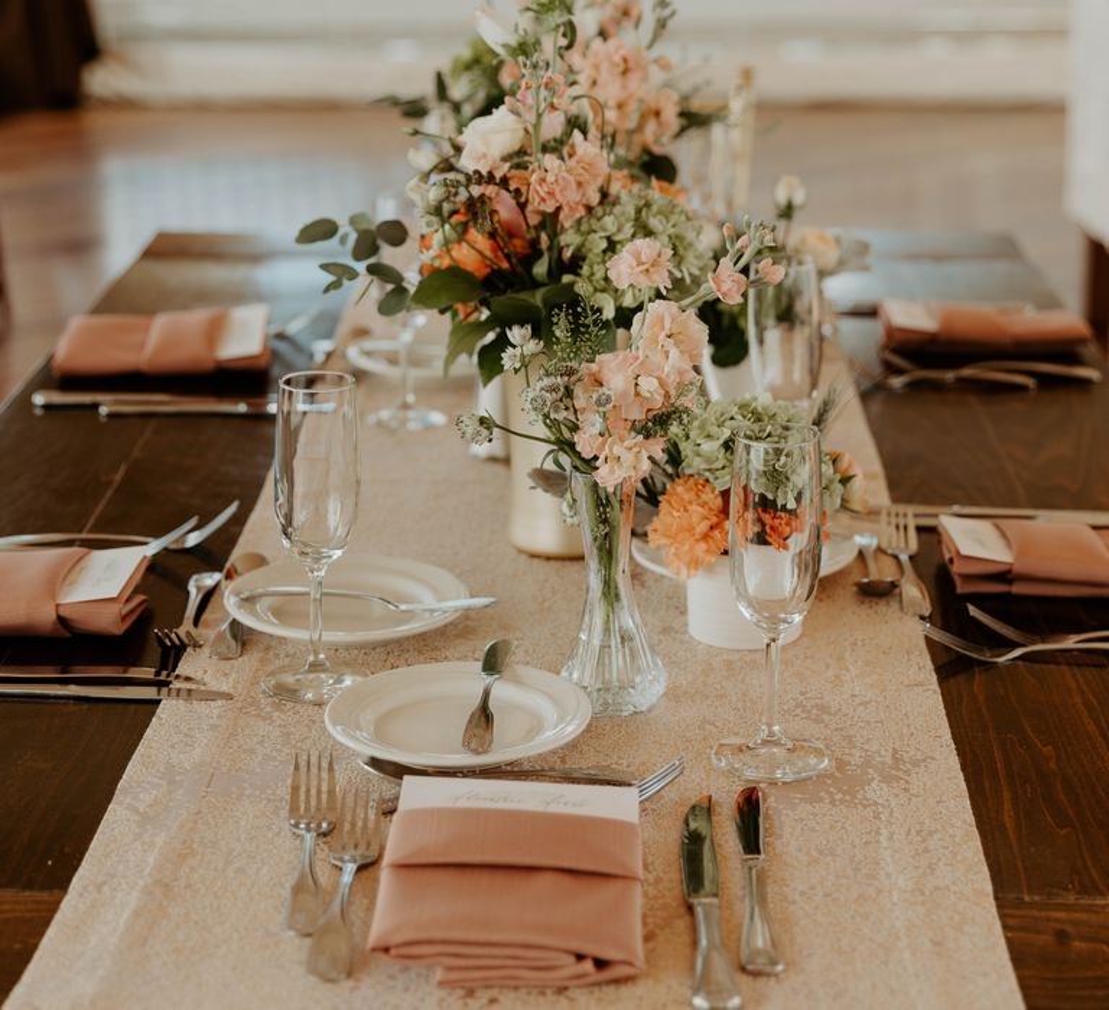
Range to the clear glass bud vase at (611, 609)? [feet]
5.2 ft.
Straight-line distance, the blush linen napkin at (514, 883) to the empty wine glass at (776, 577)? [feet]
0.8 ft.
does the white dinner plate at (445, 707) sit further than 10 ft away from the lens
Return a boolean.
False
